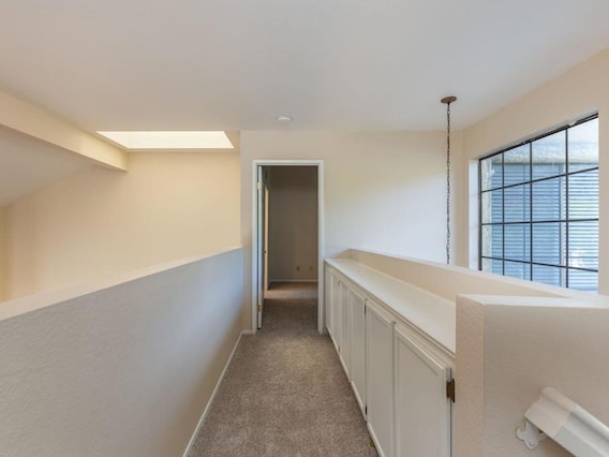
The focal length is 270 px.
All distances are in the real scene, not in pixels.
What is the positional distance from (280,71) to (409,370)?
7.25 feet

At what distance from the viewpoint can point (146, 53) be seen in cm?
188

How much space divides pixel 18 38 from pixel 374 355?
3000 mm

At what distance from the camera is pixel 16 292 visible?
426 cm

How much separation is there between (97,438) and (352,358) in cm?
162

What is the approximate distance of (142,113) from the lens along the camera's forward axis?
2.83m

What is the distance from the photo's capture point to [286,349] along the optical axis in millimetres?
2837

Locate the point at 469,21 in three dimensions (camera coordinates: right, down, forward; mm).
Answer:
(1003, -1269, 1716)

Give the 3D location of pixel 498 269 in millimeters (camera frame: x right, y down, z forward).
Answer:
(2288, 491, 3345)

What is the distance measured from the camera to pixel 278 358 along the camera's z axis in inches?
103

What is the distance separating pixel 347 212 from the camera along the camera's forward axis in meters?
3.57

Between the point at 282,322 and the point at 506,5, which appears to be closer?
the point at 506,5

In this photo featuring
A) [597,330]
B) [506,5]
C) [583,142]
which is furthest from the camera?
[583,142]

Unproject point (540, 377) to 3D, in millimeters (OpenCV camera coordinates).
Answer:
(574, 362, 692)

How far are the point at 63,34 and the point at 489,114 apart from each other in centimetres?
389

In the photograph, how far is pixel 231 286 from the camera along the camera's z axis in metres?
2.68

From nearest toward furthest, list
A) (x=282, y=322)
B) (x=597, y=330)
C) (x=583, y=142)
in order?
(x=597, y=330), (x=583, y=142), (x=282, y=322)

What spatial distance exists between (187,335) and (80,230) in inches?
164

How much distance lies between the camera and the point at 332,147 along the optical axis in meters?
3.55

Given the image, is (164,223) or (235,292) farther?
(164,223)

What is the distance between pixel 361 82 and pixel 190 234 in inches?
138

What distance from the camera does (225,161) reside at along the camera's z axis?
453 centimetres

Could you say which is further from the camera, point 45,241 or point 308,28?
point 45,241
